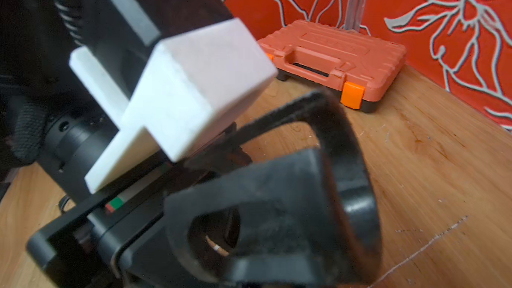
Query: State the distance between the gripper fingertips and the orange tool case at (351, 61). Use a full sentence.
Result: The orange tool case is located 416mm from the end effector's fingertips.
